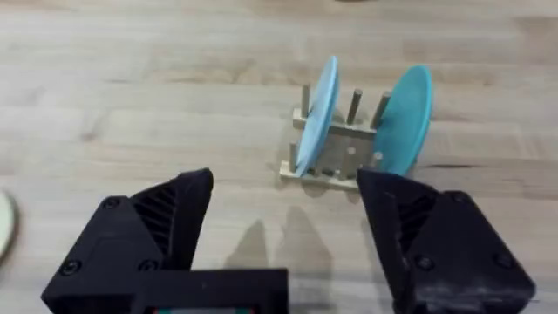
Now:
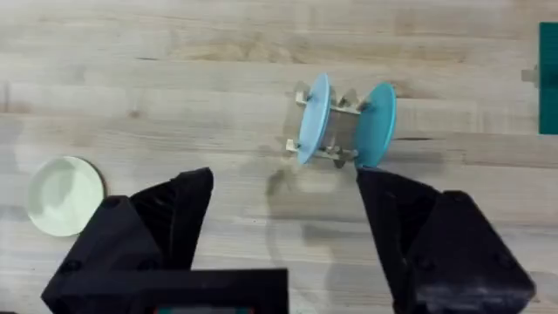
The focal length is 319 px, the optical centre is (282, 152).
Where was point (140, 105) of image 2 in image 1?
[98, 127]
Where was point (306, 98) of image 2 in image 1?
[305, 115]
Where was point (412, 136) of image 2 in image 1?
[448, 163]
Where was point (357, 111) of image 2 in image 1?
[372, 129]
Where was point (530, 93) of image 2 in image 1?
out of view
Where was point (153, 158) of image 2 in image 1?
[97, 190]
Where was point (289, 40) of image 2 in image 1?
[285, 65]
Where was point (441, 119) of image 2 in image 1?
[480, 143]
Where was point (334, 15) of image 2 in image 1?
[334, 44]
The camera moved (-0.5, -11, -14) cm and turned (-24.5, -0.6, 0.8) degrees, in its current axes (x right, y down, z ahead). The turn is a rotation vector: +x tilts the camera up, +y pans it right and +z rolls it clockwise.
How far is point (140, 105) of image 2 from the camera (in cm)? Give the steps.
In image 1: (98, 127)
Lens distortion: small
Corrected for the turn = (98, 127) rotated by (24.5, 0.6, -0.8) degrees = (76, -21)
Parallax in y = -21 − 105 = -126 px
Pixels from centre = -21 − 152 = -173 px
Depth = (focal length × move down − pixels from centre × move ahead) / parallax = (319 × (-11) − (-173) × (-14)) / (-126) = (-3509 − 2422) / (-126) = -5931 / (-126) = 47.1 cm
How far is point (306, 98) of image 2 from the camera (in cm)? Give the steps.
In image 1: (305, 115)
Lens distortion: small
Corrected for the turn = (305, 115) rotated by (24.5, 0.6, -0.8) degrees = (311, -41)
Parallax in y = -41 − 98 = -139 px
Pixels from centre = -41 − 152 = -193 px
Depth = (focal length × move down − pixels from centre × move ahead) / parallax = (319 × (-11) − (-193) × (-14)) / (-139) = (-3509 − 2702) / (-139) = -6211 / (-139) = 44.7 cm
